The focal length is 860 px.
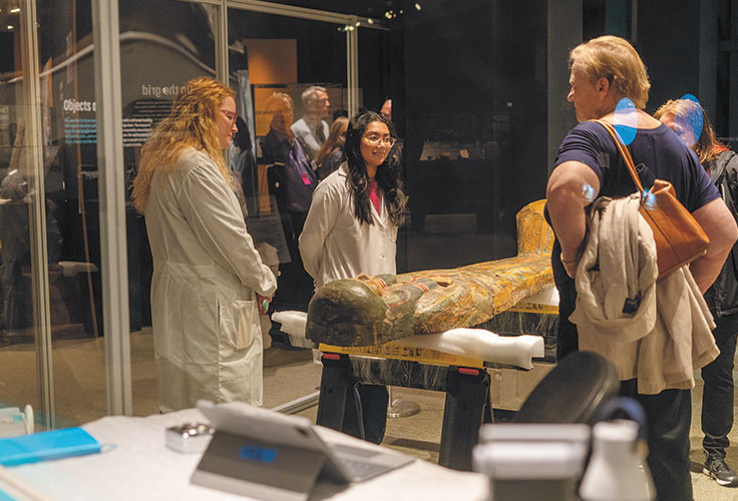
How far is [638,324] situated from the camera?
84.2 inches

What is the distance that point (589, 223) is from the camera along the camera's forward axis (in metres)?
2.14

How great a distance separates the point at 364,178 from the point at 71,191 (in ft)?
4.01

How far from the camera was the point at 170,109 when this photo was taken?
9.82 ft

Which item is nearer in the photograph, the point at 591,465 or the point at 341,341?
the point at 591,465

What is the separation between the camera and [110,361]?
2.66 metres

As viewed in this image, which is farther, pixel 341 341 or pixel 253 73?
pixel 253 73

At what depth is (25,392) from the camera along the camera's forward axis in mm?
3569

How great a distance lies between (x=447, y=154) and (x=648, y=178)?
51.9 inches

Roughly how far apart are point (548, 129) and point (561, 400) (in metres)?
1.20

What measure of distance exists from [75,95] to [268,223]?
134 cm

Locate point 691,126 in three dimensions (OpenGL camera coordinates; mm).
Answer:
(884, 339, -2368)

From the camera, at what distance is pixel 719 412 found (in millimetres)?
3205

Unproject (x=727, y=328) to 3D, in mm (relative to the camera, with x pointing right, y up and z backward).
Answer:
(1197, -260, -2880)

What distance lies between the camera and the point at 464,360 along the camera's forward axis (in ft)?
8.83

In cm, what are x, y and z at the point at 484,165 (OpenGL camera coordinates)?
(39, 29, -292)

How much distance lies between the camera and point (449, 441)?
2706mm

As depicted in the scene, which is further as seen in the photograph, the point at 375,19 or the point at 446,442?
the point at 375,19

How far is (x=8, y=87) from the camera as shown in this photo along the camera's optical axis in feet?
11.7

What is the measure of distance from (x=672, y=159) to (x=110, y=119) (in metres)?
1.62

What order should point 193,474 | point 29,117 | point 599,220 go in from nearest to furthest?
point 193,474
point 599,220
point 29,117

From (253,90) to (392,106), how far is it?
60cm

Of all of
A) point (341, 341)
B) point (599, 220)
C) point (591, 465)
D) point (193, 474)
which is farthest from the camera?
point (341, 341)
